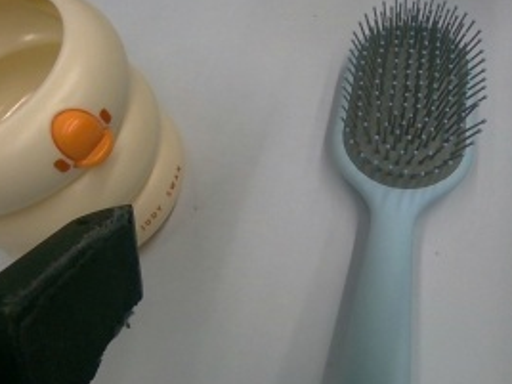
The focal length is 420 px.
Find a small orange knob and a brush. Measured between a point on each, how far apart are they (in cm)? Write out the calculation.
Small orange knob: pixel (79, 130), depth ≈ 13.7 cm
Brush: pixel (405, 128), depth ≈ 19.8 cm
Gap in the image plane ≈ 12.4 cm
Depth gap = 19.8 - 13.7 = 6.1 cm
Distance = sqrt(gap in the image plane^2 + depth gap^2) = sqrt(12.4^2 + 6.1^2) = 13.8 cm
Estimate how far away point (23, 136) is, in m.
0.13
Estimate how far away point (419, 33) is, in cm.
21.9
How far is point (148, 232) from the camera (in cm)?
20.0
